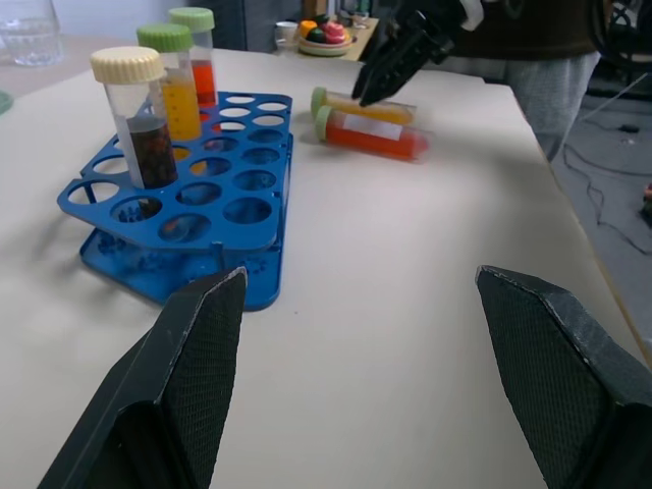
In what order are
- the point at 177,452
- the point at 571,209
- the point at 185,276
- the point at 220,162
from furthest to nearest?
1. the point at 571,209
2. the point at 220,162
3. the point at 185,276
4. the point at 177,452

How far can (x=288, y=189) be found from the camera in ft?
1.130

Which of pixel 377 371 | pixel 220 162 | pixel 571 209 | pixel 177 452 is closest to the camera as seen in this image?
pixel 177 452

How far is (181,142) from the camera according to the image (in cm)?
30.8

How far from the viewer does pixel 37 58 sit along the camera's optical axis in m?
0.602

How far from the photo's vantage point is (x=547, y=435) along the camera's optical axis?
0.236 ft

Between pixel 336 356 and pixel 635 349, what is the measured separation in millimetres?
171

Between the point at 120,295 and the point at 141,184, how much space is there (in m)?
0.069

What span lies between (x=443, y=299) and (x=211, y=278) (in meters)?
0.192

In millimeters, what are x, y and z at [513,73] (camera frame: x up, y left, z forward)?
(316, -347, 743)

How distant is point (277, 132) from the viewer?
33.4cm

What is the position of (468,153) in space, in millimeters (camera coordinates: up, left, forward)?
(96, -150, 427)

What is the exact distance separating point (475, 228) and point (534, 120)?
57.5 centimetres

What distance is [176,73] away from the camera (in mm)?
283

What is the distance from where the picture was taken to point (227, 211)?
0.240 metres

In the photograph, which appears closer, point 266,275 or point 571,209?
point 266,275

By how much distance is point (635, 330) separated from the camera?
0.788 ft

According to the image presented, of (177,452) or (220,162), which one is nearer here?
(177,452)

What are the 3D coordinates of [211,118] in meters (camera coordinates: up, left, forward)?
(0.109, 0.100, 0.350)

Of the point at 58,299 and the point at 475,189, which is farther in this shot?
the point at 475,189

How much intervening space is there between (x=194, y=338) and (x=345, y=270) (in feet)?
0.661

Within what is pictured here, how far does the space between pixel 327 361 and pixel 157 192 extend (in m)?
0.145

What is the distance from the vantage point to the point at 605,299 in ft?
0.858
